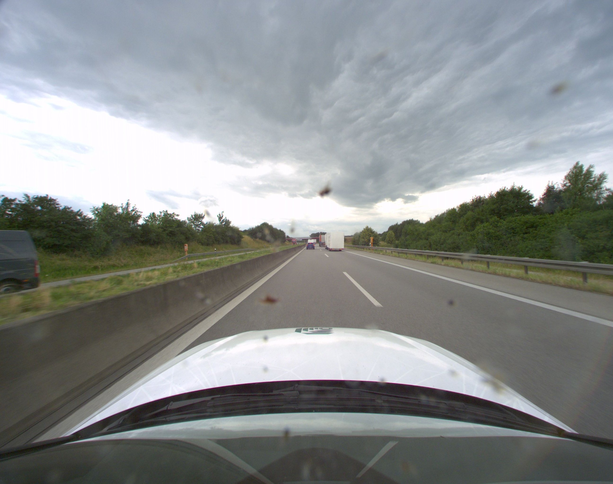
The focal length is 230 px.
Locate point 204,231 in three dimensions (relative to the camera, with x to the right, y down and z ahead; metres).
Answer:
(-22.50, -1.84, 48.71)

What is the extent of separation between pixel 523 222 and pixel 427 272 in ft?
108

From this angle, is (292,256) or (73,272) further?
(292,256)

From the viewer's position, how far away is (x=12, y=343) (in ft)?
6.61

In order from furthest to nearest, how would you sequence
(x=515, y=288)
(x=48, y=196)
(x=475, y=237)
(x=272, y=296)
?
(x=475, y=237) > (x=48, y=196) > (x=515, y=288) > (x=272, y=296)

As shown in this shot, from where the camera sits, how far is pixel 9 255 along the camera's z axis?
7.80m

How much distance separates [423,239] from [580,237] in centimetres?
3307

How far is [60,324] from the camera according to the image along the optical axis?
2.43 metres

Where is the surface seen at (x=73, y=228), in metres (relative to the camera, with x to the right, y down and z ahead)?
(-20.60, -1.04, 19.92)

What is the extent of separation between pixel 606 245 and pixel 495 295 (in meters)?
27.9

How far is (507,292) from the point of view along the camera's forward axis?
6.56 metres

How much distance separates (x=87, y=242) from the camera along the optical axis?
34.5ft

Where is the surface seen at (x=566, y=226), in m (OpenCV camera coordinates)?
(27.79, -1.51, 24.98)

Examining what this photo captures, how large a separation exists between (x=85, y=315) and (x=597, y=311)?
876 cm

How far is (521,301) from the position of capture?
18.2ft

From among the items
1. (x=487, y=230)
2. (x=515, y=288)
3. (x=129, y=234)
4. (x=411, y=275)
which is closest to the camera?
(x=515, y=288)

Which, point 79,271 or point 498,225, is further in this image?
point 498,225

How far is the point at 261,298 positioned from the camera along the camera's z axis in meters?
6.33

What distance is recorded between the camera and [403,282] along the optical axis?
332 inches

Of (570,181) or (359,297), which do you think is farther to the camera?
(570,181)

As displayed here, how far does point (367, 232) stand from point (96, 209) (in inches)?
2470

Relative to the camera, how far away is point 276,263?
15396mm

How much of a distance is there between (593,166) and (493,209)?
13295 millimetres
